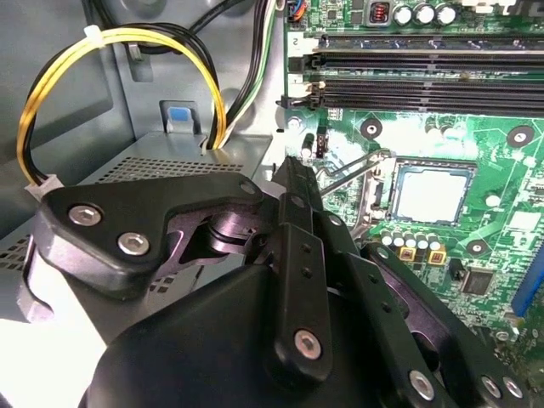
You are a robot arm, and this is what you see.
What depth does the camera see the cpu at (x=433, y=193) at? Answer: I'd estimate 19.5cm.
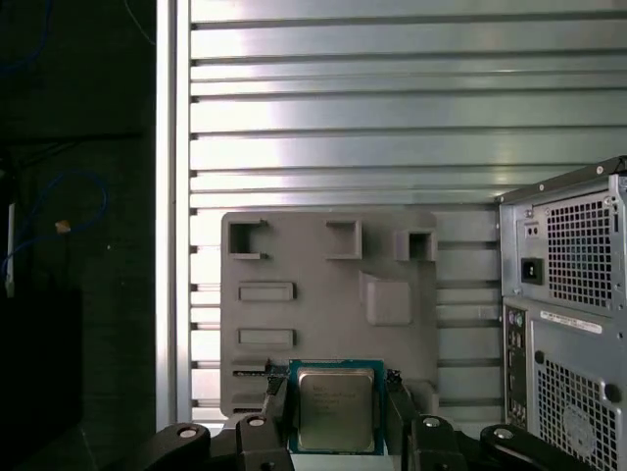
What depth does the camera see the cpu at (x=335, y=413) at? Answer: I'd estimate 14.4cm.
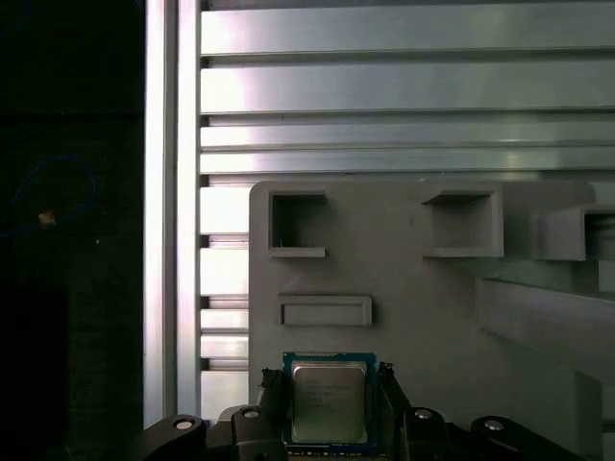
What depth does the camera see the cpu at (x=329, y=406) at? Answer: I'd estimate 14.4cm.
